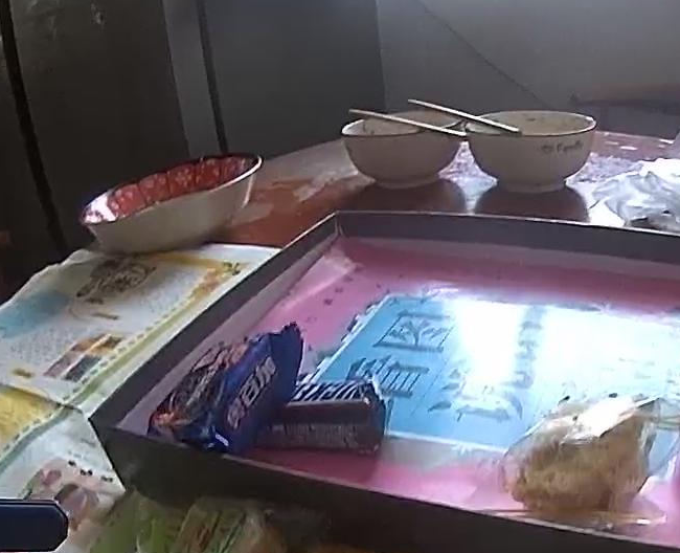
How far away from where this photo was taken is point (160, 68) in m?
0.98

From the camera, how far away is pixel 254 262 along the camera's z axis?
18.90 inches

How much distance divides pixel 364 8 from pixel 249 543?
1.37 meters

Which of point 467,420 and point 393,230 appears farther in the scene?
point 393,230

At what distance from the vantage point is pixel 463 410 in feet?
0.86

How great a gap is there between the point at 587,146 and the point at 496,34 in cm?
93.6

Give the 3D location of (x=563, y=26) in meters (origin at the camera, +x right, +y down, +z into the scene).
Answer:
(0.432, -0.560, 1.258)

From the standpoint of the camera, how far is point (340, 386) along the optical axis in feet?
0.85

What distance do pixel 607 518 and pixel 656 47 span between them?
127.8cm

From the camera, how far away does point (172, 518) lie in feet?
0.73

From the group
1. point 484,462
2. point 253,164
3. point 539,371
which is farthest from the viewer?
point 253,164

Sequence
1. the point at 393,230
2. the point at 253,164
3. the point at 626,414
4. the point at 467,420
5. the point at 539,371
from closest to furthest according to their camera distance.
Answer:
the point at 626,414 → the point at 467,420 → the point at 539,371 → the point at 393,230 → the point at 253,164

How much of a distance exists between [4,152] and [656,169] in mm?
1355

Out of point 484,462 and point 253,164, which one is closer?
point 484,462

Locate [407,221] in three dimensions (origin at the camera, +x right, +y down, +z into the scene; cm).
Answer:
(4.1, -3.5, 40.8)

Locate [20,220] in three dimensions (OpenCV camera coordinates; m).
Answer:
(-0.740, -0.173, 1.361)

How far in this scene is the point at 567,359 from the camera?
0.923 feet

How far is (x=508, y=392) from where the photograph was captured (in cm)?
26.7

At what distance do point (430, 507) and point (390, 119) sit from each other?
47.7cm

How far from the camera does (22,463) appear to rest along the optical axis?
31.1 centimetres

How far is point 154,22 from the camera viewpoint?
37.25 inches

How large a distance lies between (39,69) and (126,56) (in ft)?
0.91

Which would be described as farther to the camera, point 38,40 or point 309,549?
point 38,40
